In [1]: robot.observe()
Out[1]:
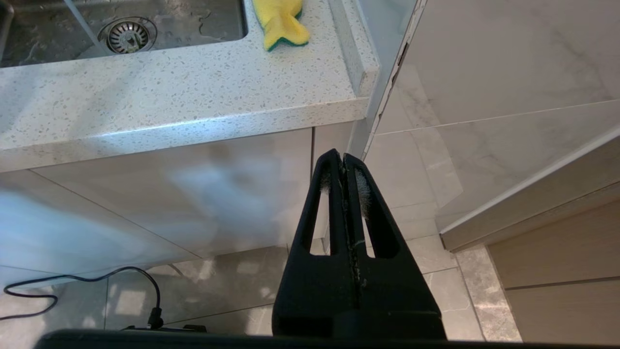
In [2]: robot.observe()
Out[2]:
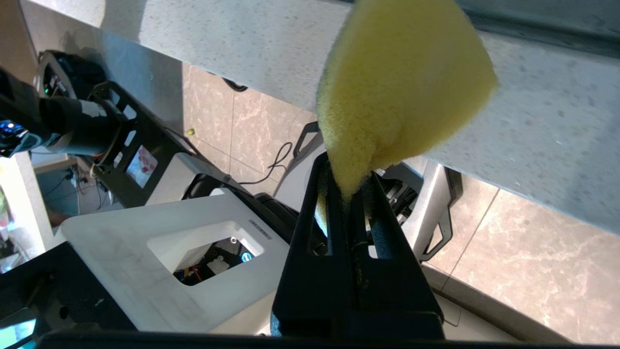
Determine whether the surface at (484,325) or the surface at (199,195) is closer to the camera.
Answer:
surface at (199,195)
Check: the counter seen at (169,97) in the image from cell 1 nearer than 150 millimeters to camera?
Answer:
no
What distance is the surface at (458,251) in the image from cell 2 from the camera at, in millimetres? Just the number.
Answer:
1238
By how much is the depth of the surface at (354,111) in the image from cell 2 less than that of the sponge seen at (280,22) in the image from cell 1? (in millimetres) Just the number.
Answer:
242
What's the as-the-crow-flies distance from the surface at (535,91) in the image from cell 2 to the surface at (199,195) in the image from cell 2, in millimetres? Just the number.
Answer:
442
